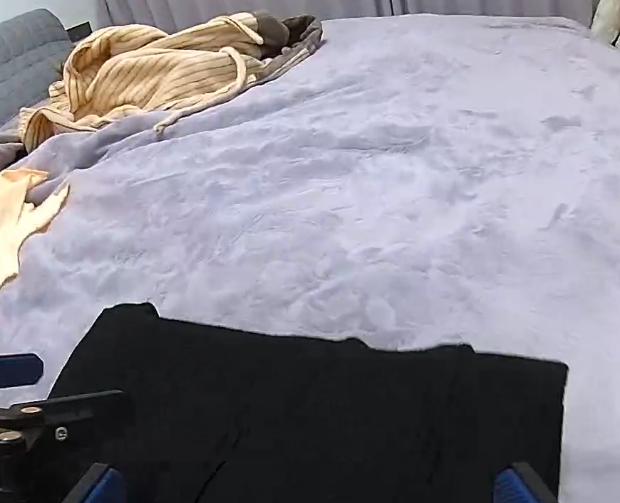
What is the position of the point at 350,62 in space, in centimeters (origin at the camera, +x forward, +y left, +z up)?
(84.4, -8.2, 39.3)

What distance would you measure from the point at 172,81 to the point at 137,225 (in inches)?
19.92

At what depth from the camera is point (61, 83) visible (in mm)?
945

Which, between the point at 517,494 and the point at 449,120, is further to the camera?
the point at 449,120

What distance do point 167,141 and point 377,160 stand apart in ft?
1.25

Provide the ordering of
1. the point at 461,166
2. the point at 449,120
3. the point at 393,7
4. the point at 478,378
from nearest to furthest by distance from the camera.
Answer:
the point at 478,378 → the point at 461,166 → the point at 449,120 → the point at 393,7

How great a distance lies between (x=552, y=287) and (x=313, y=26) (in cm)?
101.8

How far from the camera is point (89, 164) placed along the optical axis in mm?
737

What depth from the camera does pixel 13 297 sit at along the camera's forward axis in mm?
441

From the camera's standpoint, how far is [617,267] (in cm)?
26.7

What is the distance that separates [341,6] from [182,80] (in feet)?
3.53

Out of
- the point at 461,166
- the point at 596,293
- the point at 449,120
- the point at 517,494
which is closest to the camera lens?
the point at 517,494

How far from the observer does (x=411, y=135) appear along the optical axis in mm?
482

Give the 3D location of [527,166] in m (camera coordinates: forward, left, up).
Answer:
(0.402, -0.216, 0.094)

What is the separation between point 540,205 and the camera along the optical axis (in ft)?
1.12

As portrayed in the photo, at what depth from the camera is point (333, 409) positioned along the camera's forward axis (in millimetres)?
177

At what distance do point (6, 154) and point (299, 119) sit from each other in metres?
0.66

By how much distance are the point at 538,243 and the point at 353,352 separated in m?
0.20

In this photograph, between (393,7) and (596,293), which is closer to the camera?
(596,293)

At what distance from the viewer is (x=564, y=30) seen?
954 mm

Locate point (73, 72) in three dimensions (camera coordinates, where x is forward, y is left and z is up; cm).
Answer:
(86.8, 54.1, 44.9)

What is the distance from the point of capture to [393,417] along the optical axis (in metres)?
0.17
